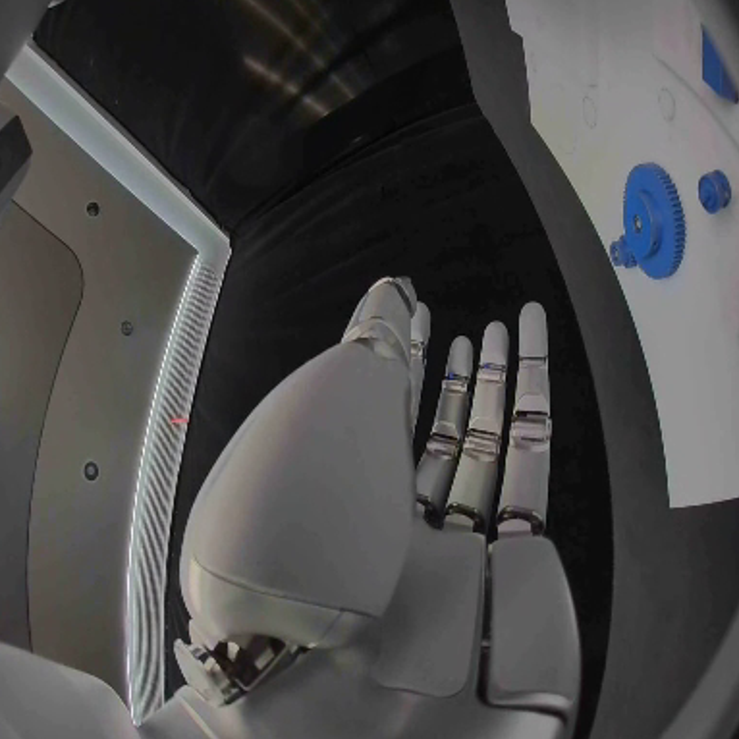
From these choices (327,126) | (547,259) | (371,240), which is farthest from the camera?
(327,126)

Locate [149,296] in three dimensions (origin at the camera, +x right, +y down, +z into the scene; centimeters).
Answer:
(-135.7, -35.5, 123.1)

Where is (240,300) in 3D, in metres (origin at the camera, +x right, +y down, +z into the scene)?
(-0.744, -0.320, 1.368)

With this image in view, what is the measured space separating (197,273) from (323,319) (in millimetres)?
1304

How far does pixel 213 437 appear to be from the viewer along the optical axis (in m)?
1.09

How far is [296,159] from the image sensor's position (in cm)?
132.2

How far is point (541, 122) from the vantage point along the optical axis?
212 millimetres

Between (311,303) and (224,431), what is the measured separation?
612mm

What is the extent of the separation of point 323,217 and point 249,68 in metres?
0.78

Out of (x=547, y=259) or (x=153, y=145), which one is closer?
(x=547, y=259)

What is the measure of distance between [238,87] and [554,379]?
1.70 metres

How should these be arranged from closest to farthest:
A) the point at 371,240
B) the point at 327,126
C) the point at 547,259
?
the point at 547,259
the point at 371,240
the point at 327,126

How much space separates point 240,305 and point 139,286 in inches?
27.23

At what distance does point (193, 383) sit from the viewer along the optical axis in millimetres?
1364

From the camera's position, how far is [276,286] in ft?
3.86

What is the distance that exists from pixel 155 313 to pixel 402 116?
1.69 m

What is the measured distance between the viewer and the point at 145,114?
0.84 metres

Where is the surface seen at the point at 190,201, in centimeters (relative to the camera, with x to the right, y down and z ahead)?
(-133.3, -101.0, 150.4)

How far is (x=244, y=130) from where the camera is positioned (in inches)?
45.88

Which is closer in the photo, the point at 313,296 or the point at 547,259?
the point at 547,259

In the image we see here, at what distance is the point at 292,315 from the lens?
1031 mm

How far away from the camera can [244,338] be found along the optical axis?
1.21m

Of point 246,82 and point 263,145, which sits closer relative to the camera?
point 246,82
